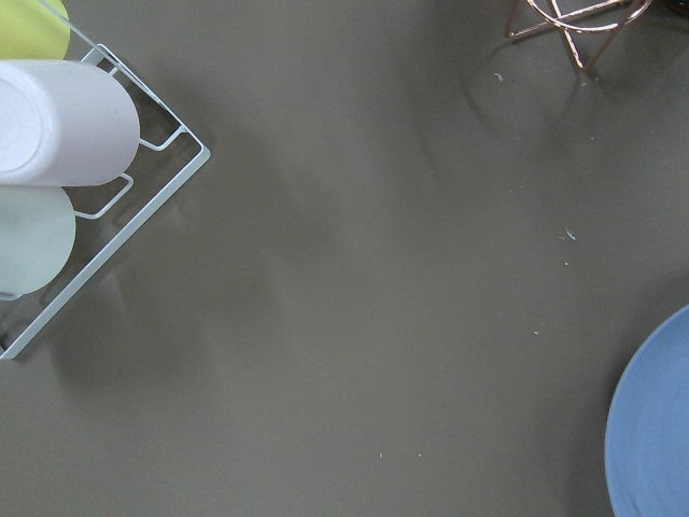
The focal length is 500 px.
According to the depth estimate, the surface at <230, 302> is 37.6 cm from the camera.
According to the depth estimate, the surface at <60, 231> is 29.8 cm from the camera.
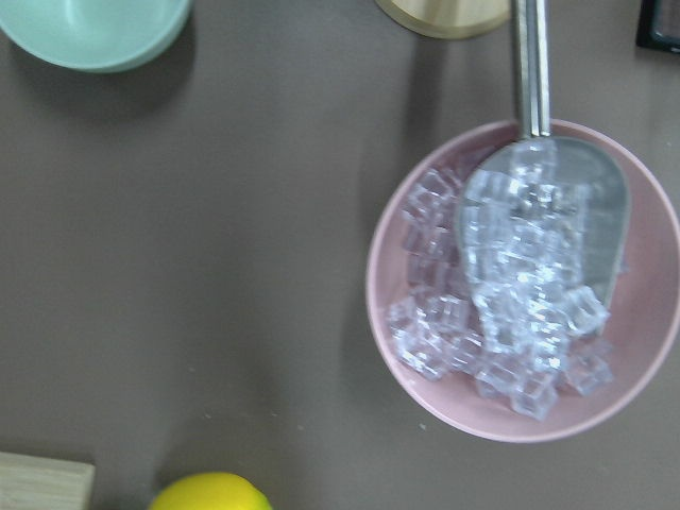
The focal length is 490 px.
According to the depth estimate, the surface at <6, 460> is 36.9 cm from the camera.
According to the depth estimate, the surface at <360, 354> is 39.2 cm from the camera.
